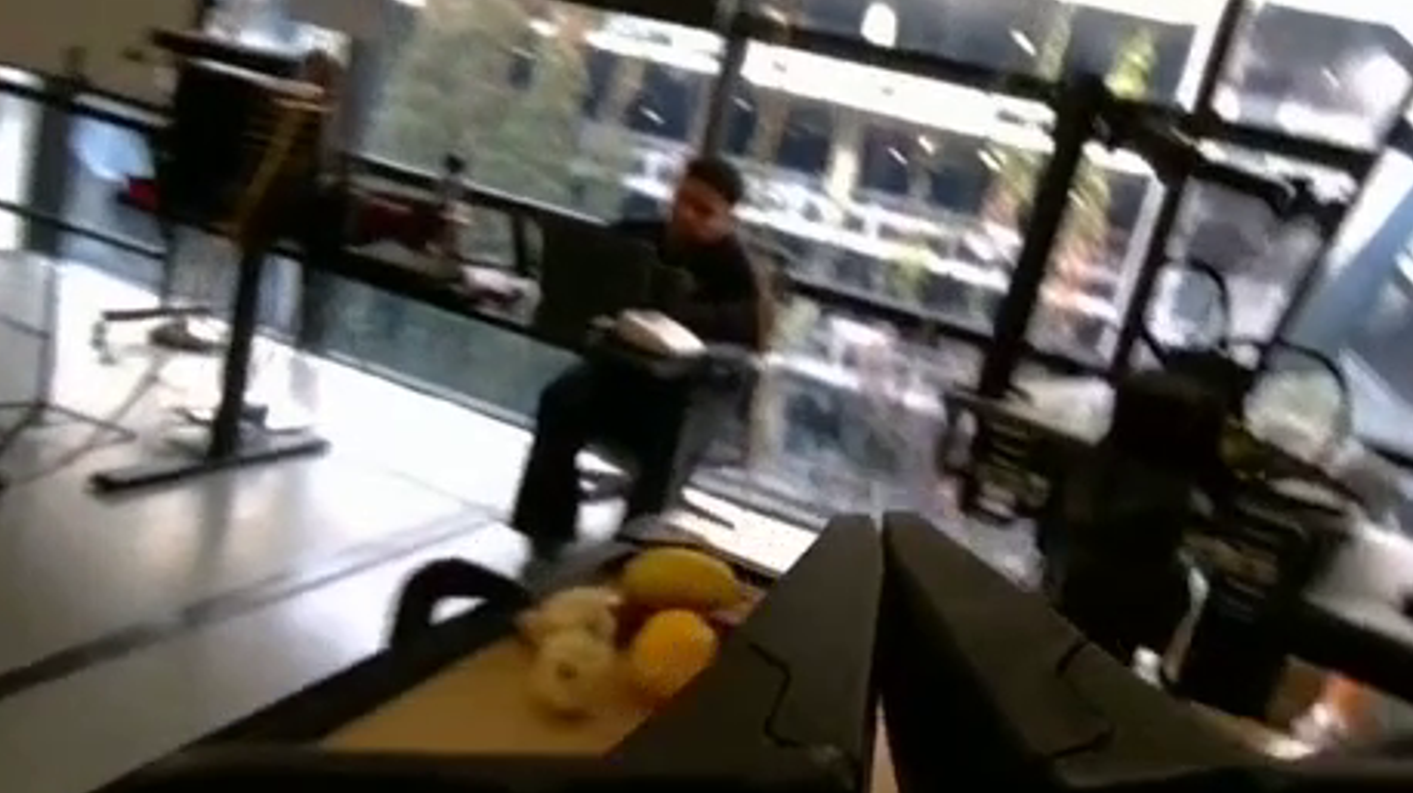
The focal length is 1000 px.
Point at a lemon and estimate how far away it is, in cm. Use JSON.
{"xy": [671, 649], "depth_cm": 62.0}
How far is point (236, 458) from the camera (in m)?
2.970
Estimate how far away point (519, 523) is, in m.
2.851
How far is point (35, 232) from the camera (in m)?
3.732
